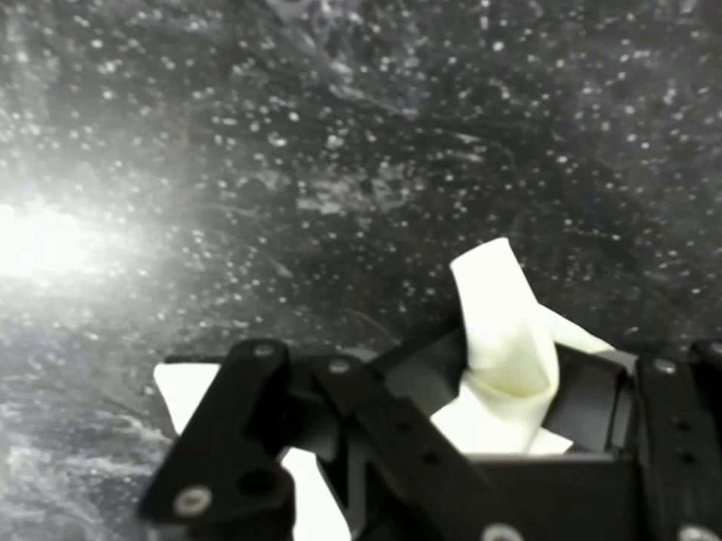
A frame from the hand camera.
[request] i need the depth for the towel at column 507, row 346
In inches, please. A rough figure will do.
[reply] 6 in
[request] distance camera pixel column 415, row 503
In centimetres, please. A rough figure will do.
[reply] 8 cm
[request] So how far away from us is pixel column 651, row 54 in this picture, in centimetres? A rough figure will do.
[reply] 12 cm
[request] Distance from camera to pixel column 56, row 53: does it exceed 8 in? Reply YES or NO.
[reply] NO
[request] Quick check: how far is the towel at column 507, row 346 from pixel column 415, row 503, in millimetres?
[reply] 75 mm
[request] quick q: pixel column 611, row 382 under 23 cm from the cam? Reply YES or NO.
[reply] YES
